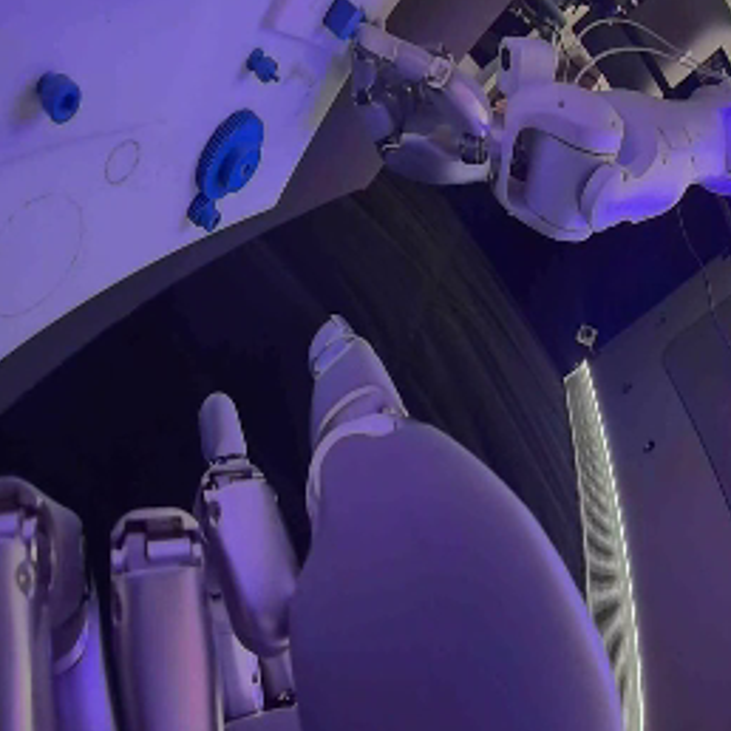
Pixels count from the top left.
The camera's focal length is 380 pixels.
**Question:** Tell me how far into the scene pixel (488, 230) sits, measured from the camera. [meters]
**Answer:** 2.689 m.

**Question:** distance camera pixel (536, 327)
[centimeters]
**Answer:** 270.9 cm.

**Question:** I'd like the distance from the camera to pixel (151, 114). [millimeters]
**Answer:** 177 mm.

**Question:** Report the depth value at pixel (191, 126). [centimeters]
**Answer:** 21.5 cm.

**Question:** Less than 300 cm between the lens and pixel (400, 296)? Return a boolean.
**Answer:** True

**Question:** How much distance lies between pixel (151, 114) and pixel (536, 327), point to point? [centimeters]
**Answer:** 288.0 cm.

